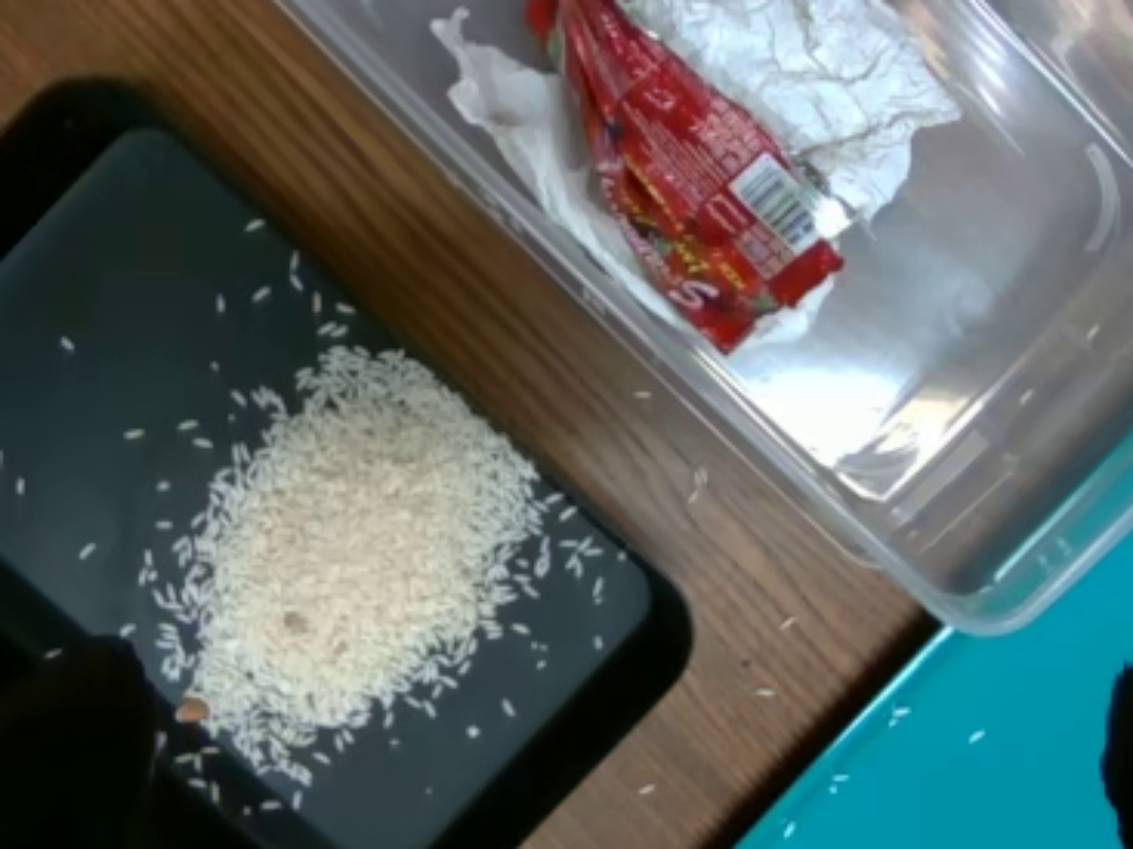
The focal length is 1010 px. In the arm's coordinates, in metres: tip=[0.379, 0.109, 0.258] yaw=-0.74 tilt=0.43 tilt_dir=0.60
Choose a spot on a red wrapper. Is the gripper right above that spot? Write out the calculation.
Red wrapper: at (708, 196)
Spot straight below the gripper: (555, 406)
Gap right in the picture ≈ 0.047 m
Gap up in the picture ≈ 0.070 m
Picture right, in the arm's axes = (cos(yaw), sin(yaw)) = (cos(-0.74), sin(-0.74)) = (0.738, -0.674)
Picture up, in the arm's axes = (-sin(yaw), cos(yaw)) = (0.674, 0.738)
Move = gap right × picture right + gap up × picture up = 0.047 × (0.738, -0.674) + 0.070 × (0.674, 0.738) = (0.082, 0.020) m
Goal = tip + move = (0.379, 0.109) + (0.082, 0.020) = (0.461, 0.129) m
Length of the move = √(0.082² + 0.020²) = 0.084 m
Lined up (within 0.02 m)? 0.084 ≥ 0.02, so no
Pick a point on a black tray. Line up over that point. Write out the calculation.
Black tray: at (29, 338)
Spot straight below the gripper: (555, 406)
Gap right in the picture ≈ -0.179 m
Gap up in the picture ≈ 0.024 m
Picture right, in the arm's axes = (cos(yaw), sin(yaw)) = (cos(-0.74), sin(-0.74)) = (0.738, -0.674)
Picture up, in the arm's axes = (-sin(yaw), cos(yaw)) = (0.674, 0.738)
Move = gap right × picture right + gap up × picture up = -0.179 × (0.738, -0.674) + 0.024 × (0.674, 0.738) = (-0.116, 0.138) m
Goal = tip + move = (0.379, 0.109) + (-0.116, 0.138) = (0.263, 0.247) m
Length of the move = √((-0.116)² + 0.138²) = 0.180 m
Lined up already (within 0.02 m)? 0.180 ≥ 0.02, so no
